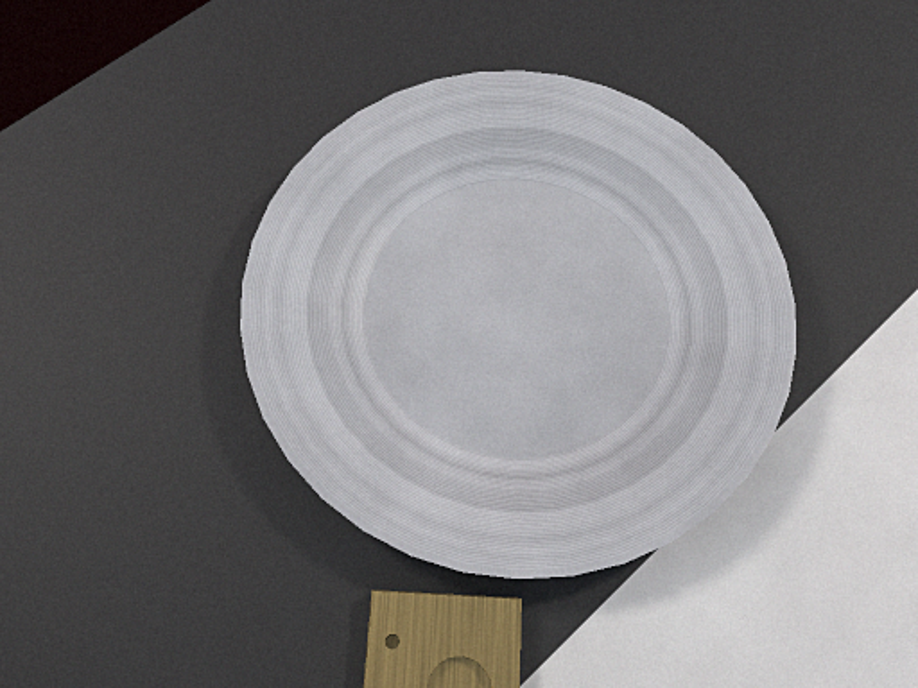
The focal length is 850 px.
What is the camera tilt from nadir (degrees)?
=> About 22 degrees
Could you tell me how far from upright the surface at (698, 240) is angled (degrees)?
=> About 71 degrees
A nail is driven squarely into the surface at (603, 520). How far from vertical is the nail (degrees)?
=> About 19 degrees
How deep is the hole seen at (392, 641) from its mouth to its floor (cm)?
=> About 0.6 centimetres
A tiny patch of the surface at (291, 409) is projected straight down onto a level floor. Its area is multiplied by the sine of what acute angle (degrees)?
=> About 71 degrees
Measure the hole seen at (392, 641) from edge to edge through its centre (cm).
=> About 0.5 centimetres
